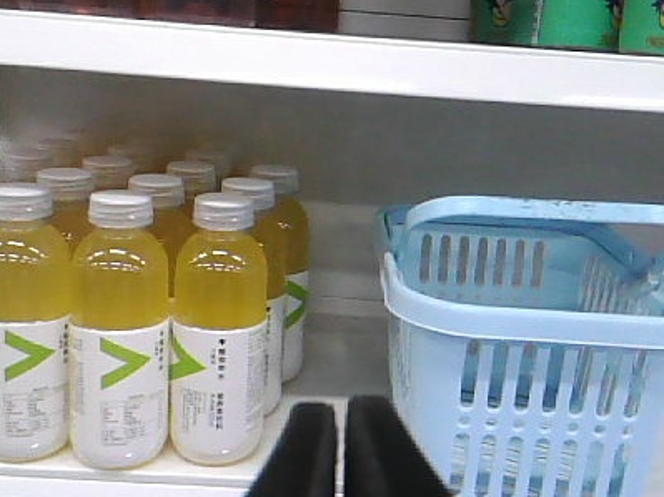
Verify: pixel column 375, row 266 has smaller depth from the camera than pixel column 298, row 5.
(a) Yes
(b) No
(b) No
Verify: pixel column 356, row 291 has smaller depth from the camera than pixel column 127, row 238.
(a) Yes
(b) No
(b) No
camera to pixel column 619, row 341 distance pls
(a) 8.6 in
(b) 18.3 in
(b) 18.3 in
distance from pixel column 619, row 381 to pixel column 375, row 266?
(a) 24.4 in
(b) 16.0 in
(b) 16.0 in
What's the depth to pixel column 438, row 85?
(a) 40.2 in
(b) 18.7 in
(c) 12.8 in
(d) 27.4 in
(b) 18.7 in
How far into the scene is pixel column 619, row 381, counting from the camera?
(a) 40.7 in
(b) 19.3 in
(b) 19.3 in
